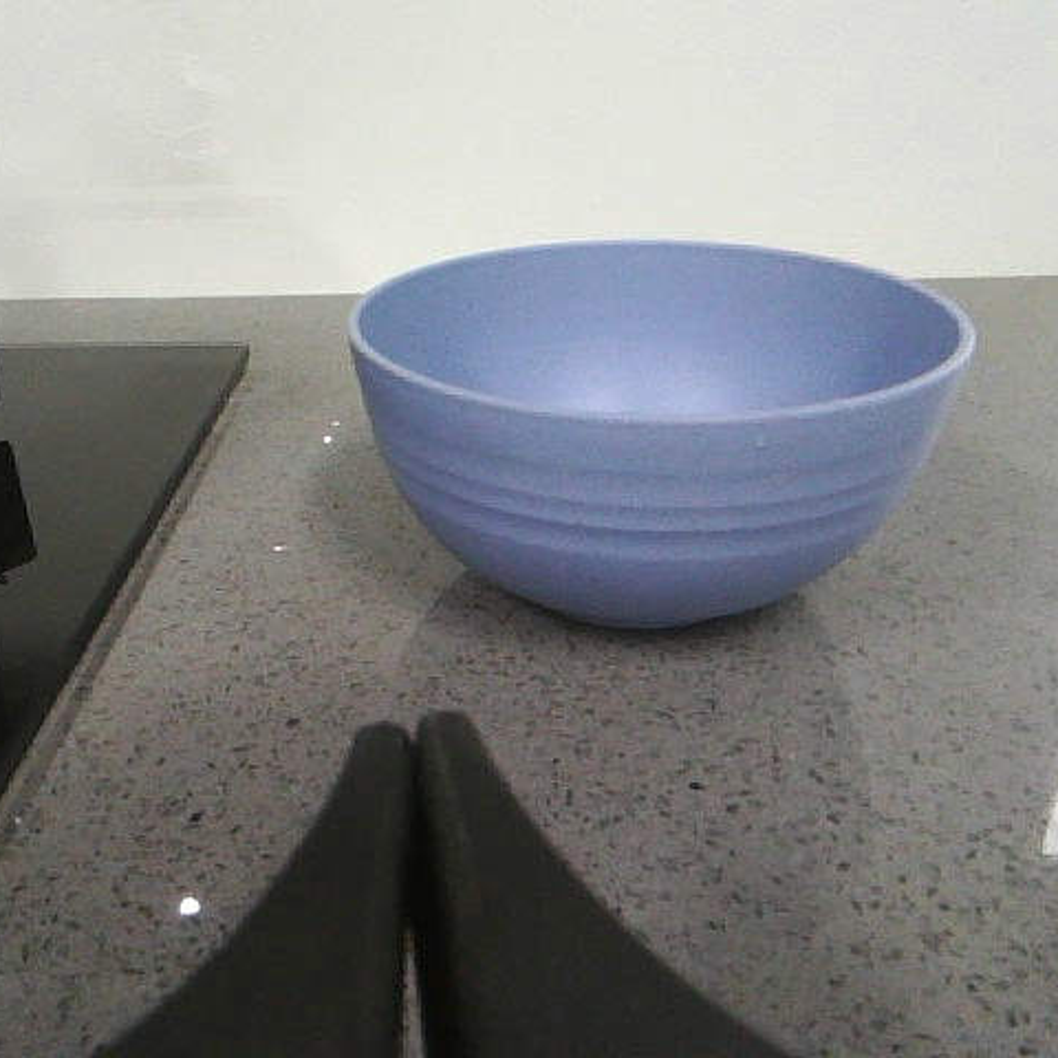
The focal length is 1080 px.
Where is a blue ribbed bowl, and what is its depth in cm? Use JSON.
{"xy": [666, 422], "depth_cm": 20.5}
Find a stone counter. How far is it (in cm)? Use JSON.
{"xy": [763, 770], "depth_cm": 22.6}
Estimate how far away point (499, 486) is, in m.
0.230
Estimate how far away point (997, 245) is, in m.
0.579
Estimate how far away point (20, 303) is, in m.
0.572
